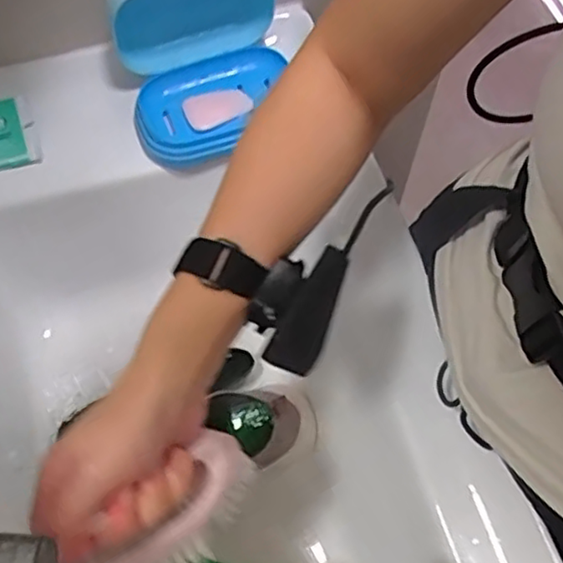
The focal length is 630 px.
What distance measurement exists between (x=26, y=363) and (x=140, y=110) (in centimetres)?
25.8

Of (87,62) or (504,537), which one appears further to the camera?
(87,62)

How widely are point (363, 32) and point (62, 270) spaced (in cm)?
37.9

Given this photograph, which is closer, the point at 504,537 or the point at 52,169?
the point at 504,537

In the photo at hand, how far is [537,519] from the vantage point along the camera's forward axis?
400 mm

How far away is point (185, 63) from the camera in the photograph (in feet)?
1.891

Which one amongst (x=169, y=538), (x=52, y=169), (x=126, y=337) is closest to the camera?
(x=169, y=538)

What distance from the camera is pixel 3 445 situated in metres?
0.563

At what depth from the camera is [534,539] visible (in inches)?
15.84

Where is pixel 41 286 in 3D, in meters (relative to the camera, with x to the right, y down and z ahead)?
(-0.223, 0.004, 0.574)

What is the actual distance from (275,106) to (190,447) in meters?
0.198

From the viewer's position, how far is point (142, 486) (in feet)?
1.077

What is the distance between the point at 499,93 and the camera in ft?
1.462

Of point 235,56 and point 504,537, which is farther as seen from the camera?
point 235,56

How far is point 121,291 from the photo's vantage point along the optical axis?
2.005ft

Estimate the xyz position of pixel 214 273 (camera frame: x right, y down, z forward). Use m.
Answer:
(-0.037, -0.005, 0.346)

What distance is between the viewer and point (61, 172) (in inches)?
21.47

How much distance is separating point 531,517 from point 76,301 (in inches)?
16.47

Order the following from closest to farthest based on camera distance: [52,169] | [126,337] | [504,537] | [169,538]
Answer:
[169,538] < [504,537] < [52,169] < [126,337]

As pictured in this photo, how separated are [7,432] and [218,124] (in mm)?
339

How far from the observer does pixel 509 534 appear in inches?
16.39

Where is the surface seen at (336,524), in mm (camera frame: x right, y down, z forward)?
(45, 202, 537)
